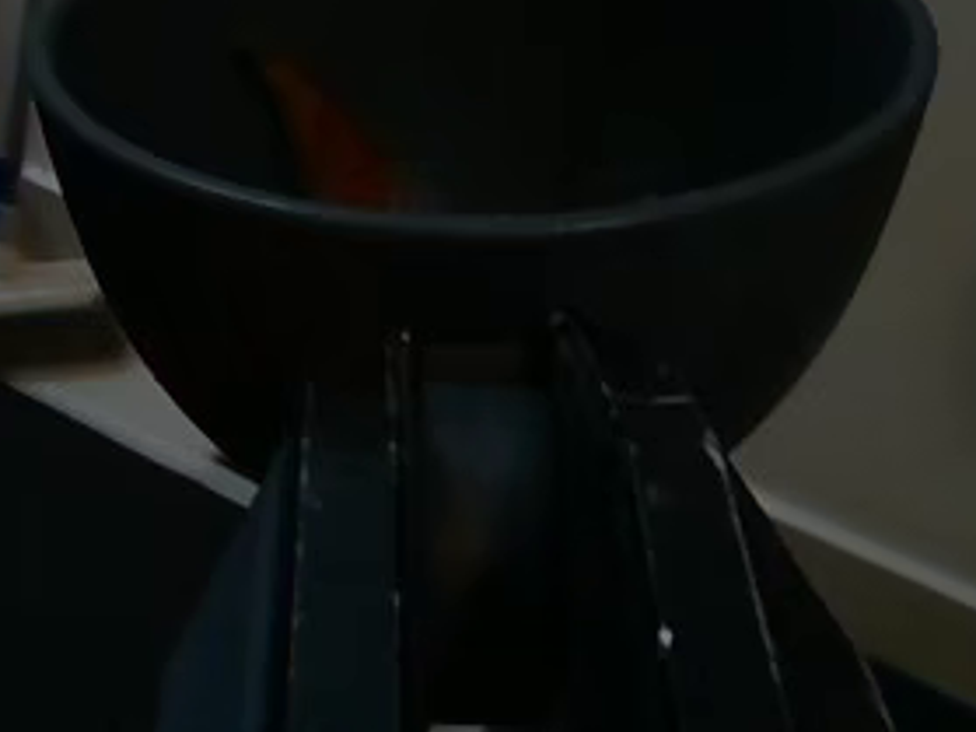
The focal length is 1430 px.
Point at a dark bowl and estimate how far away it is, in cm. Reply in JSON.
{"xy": [613, 110], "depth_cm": 18.8}
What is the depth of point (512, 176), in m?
0.194
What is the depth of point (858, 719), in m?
0.069
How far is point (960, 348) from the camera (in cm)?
94.3
